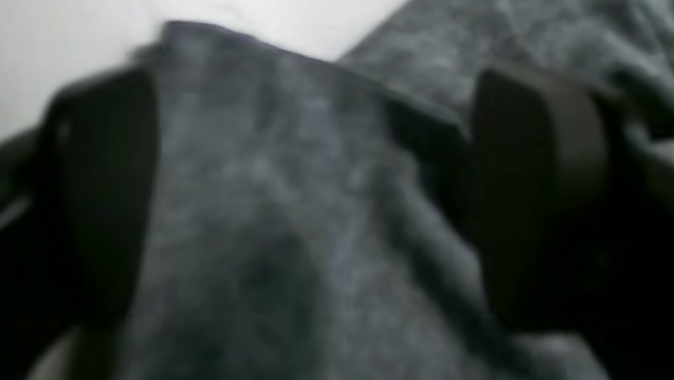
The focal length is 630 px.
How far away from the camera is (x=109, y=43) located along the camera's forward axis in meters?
0.134

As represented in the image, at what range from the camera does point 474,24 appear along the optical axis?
7.33 inches

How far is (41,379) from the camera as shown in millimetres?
123

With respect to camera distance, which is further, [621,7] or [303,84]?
[621,7]

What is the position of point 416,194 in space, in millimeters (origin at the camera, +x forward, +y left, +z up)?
(168, -21, -1)

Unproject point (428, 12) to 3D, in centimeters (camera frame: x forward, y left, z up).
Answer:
(17.9, -2.6, 5.2)

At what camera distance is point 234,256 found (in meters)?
0.144

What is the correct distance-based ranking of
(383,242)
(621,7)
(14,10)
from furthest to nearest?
(621,7) > (383,242) > (14,10)

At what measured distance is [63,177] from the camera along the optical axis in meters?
0.078

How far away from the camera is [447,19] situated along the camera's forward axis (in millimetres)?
182

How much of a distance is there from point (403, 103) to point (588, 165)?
0.090 meters

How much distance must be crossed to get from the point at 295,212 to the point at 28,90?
2.55 inches

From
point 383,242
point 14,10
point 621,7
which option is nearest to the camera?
point 14,10

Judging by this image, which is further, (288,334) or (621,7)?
(621,7)

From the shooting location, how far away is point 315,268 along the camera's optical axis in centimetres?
15.3

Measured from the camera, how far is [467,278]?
0.171m

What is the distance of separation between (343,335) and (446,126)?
6.1 centimetres

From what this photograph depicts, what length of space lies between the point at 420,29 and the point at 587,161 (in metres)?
0.106

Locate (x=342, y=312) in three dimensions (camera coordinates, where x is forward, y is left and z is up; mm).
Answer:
(156, -1, -30)

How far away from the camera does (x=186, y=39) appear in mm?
140

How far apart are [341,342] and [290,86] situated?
6.3 centimetres

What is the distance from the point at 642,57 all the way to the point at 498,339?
120mm

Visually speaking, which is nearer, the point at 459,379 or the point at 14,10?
the point at 14,10
